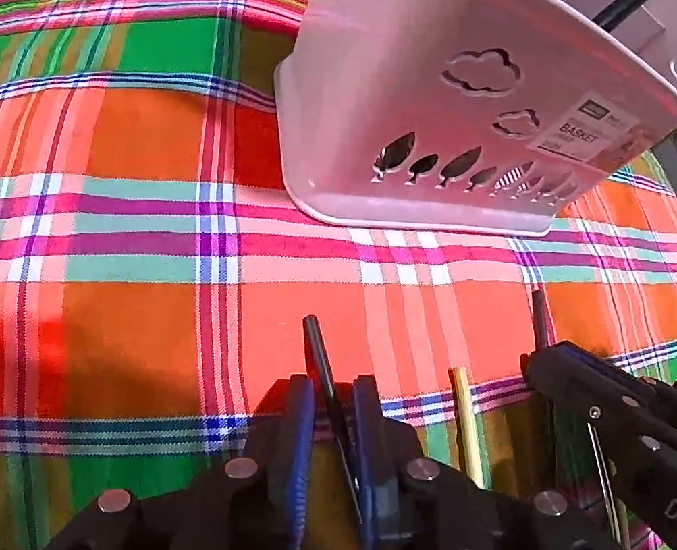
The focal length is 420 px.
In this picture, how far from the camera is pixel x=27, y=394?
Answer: By my estimate, pixel x=27, y=394 is 9.3 centimetres from the camera.
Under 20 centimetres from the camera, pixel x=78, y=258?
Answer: yes
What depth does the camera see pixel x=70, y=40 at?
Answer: In this image, the depth of pixel x=70, y=40 is roughly 14.4 centimetres.
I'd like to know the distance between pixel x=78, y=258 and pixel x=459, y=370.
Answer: Going straight from pixel x=78, y=258 to pixel x=459, y=370 covers 13.7 centimetres.
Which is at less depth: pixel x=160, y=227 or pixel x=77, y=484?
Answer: Of pixel x=160, y=227 and pixel x=77, y=484, the one in front from the camera's view is pixel x=77, y=484.
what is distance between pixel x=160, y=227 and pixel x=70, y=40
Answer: The distance from pixel x=160, y=227 to pixel x=70, y=40 is 12.0 centimetres.
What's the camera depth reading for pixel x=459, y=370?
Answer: From where the picture was taken, pixel x=459, y=370 is about 14.5 centimetres away.
